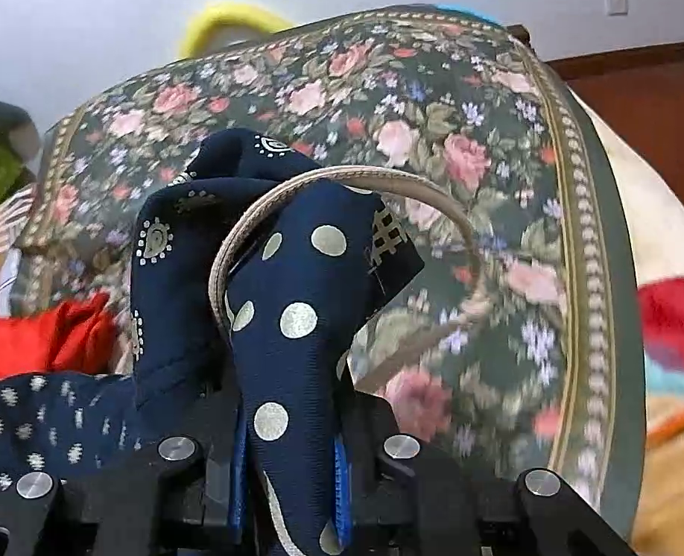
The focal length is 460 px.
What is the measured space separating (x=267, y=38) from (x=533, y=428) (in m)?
0.654

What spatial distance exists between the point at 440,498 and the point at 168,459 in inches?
1.88

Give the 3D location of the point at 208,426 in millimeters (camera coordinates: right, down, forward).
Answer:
(-26, 31, 87)

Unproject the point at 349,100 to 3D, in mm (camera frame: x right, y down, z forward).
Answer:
(11, -186, 461)

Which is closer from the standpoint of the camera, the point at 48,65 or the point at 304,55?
the point at 304,55

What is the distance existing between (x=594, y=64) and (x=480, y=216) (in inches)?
51.09

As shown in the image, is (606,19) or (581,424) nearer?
(581,424)

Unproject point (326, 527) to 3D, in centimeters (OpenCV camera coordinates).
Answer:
(-0.2, 4.8, 7.9)

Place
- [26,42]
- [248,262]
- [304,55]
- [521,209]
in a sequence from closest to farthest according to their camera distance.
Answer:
1. [248,262]
2. [521,209]
3. [304,55]
4. [26,42]

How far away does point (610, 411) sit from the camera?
24.4cm

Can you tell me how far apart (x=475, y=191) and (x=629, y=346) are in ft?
0.678

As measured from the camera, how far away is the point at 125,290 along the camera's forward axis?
530 millimetres

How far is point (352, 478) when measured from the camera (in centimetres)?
7.7

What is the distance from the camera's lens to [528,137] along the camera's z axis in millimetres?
419

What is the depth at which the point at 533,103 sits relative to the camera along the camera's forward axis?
43.9 cm

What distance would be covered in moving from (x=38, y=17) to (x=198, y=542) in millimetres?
1646

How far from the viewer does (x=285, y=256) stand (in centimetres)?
10.7

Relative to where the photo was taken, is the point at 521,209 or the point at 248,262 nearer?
the point at 248,262

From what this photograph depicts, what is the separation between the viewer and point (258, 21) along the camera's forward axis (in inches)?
46.16

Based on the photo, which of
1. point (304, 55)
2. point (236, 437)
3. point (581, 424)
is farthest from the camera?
point (304, 55)

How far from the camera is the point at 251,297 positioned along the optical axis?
0.106 metres

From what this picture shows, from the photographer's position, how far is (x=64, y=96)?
4.342 feet

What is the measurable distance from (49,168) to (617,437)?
2.350 ft
